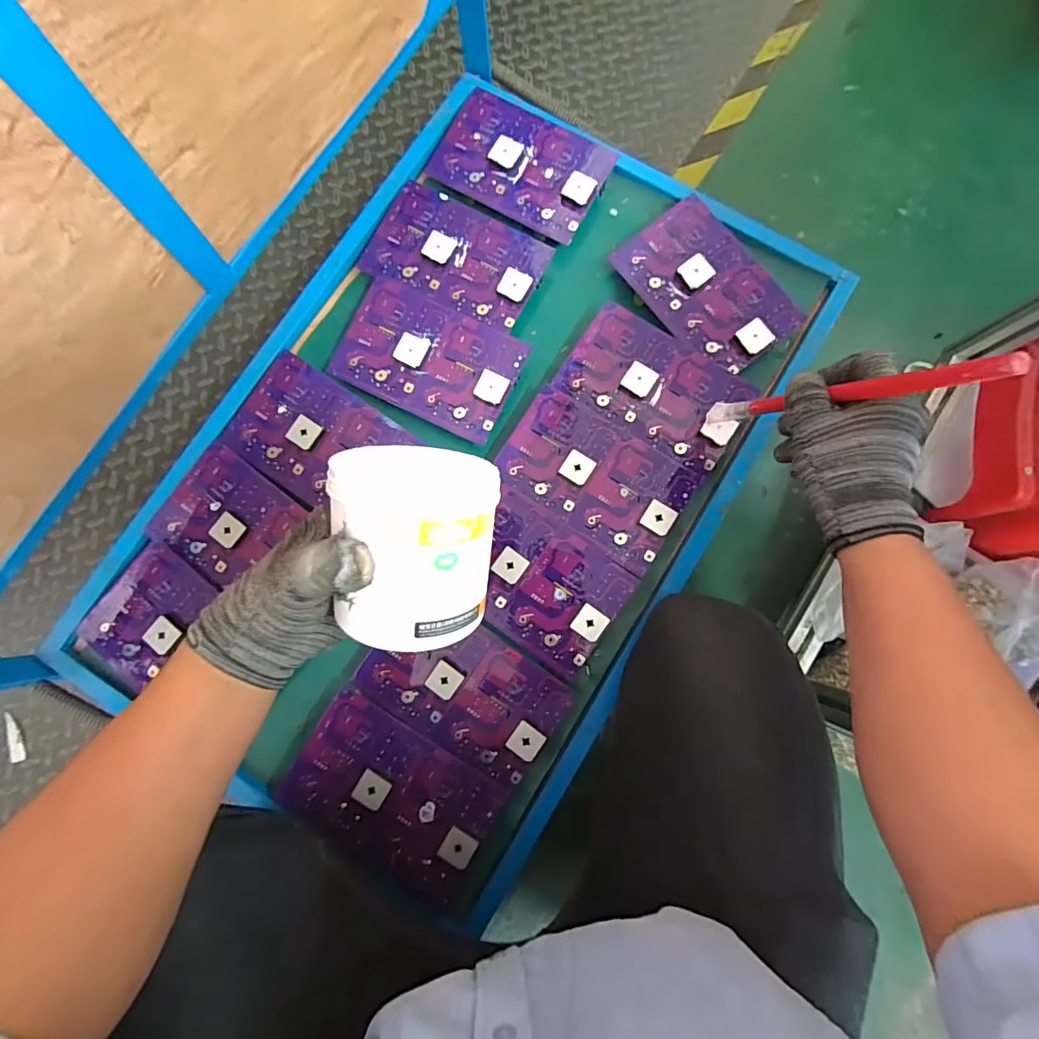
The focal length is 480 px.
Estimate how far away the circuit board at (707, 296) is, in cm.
54.2
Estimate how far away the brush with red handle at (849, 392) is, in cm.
37.0
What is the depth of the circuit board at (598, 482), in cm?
51.1
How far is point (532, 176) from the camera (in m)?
0.57
